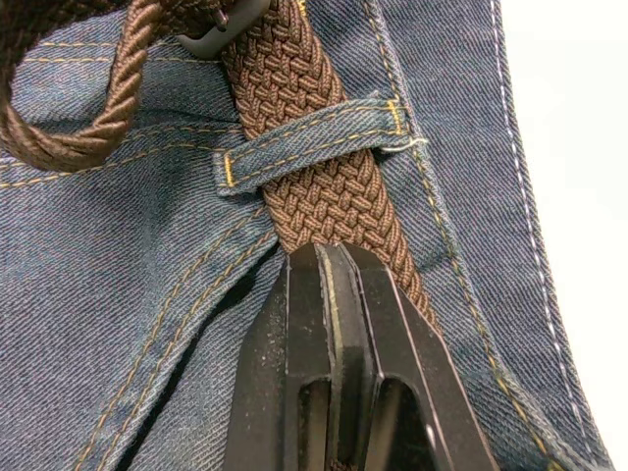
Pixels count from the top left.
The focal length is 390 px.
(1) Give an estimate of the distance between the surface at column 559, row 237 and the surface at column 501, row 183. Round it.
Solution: Best guess: 0.02 meters.
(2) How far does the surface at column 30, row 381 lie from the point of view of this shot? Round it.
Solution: It's roughly 0.09 meters from the lens.
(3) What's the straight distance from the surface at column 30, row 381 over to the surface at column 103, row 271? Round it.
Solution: Around 0.03 meters.
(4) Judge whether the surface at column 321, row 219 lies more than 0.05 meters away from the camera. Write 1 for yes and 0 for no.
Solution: 1
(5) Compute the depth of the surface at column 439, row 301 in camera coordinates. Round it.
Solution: About 0.10 meters.
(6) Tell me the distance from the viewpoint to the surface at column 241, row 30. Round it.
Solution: 0.10 meters, roughly.
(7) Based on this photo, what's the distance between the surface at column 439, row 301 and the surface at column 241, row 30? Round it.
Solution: 0.08 meters
